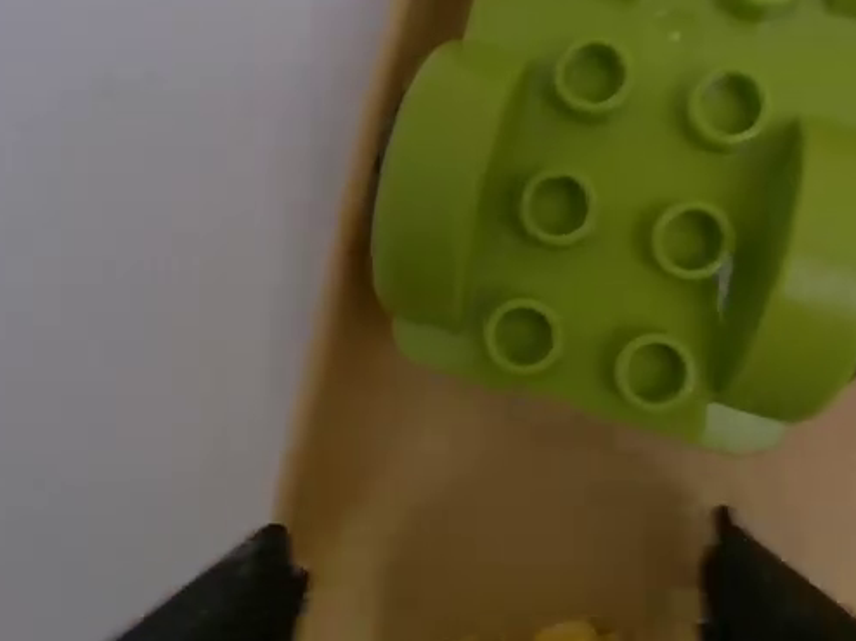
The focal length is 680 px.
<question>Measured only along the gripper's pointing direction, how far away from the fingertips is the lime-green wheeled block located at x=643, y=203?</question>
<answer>13 mm ahead.</answer>
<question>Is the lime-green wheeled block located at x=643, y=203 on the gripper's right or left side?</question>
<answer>From what I can see, right.</answer>
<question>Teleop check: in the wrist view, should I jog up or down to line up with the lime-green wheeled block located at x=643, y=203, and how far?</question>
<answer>Target offset 48 mm up.</answer>
